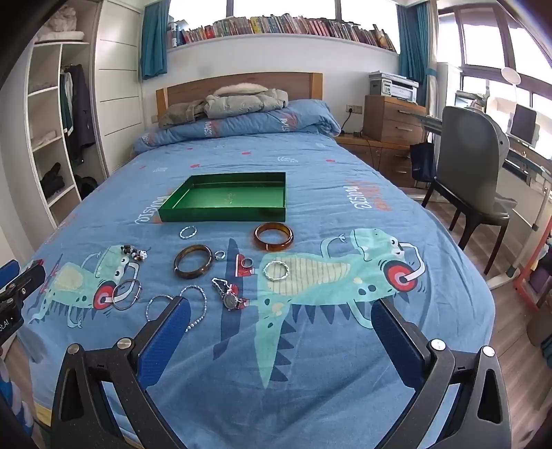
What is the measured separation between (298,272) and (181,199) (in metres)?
0.399

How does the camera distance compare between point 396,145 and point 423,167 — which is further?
point 396,145

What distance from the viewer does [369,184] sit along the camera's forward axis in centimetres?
63.3

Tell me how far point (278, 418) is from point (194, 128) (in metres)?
1.599

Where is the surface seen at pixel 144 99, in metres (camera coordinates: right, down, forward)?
(-1.389, -1.377, 1.486)

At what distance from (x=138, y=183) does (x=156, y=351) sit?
0.868 meters

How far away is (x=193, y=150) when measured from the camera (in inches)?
41.95

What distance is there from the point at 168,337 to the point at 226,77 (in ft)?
6.737

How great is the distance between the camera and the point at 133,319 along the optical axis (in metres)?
0.257

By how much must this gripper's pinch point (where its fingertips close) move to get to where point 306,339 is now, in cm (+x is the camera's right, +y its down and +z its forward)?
(3.2, 9.8, 12.3)

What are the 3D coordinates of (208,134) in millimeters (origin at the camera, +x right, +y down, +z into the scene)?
(-507, -711, 1310)

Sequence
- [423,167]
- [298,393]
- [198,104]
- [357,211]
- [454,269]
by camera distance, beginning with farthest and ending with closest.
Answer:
1. [423,167]
2. [198,104]
3. [357,211]
4. [454,269]
5. [298,393]

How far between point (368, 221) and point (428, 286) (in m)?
0.201

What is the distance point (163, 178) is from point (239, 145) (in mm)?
524

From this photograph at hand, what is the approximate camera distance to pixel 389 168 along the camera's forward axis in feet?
5.597

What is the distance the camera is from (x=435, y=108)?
54.38 inches

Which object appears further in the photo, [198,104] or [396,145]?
[396,145]

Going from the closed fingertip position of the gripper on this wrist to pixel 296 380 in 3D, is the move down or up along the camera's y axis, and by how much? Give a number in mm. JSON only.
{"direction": "down", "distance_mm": 139}

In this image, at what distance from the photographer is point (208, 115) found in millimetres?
1272

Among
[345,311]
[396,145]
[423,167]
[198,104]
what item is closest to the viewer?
[345,311]

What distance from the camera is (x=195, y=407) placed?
184 mm

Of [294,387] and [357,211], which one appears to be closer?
[294,387]

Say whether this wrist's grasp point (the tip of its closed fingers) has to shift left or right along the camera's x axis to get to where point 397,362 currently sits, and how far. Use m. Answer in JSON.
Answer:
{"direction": "right", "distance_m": 0.050}

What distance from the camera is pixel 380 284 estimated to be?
0.310 m

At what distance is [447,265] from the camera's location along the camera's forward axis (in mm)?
321

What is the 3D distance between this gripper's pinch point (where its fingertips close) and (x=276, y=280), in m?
0.202

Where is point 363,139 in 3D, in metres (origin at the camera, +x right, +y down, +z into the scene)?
(0.697, -0.818, 1.589)
